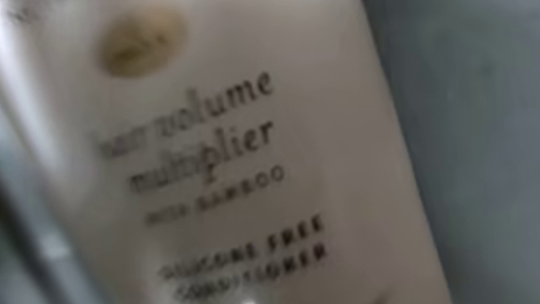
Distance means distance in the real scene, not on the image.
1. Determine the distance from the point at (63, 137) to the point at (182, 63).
0.020 m
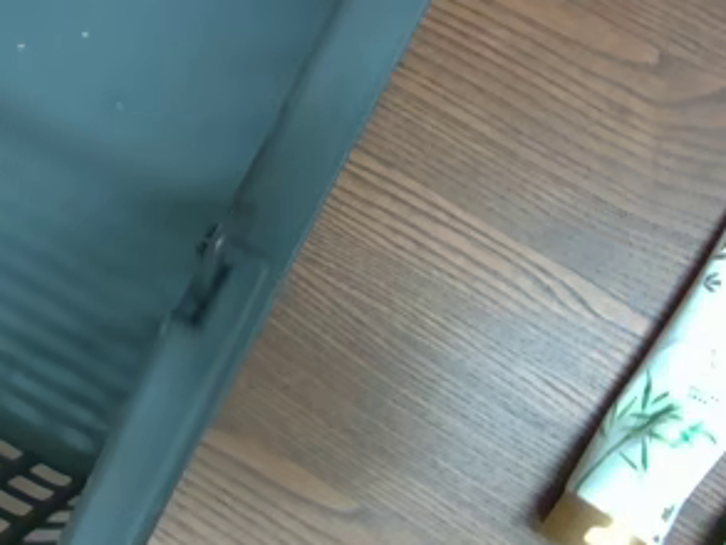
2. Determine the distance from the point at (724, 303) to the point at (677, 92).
0.115 m
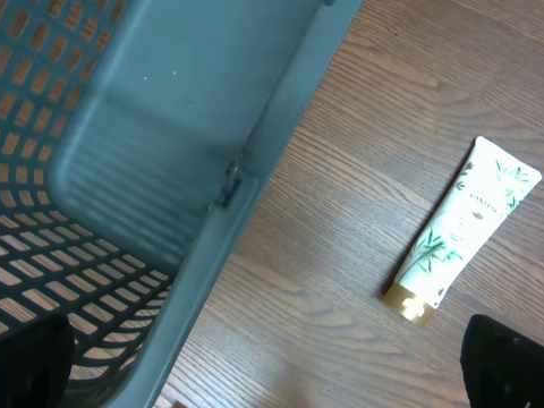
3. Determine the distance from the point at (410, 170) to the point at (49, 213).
0.421 m
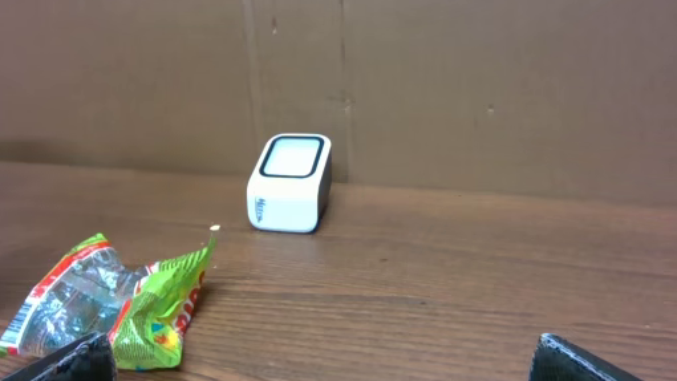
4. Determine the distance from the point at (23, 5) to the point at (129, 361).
0.700 m
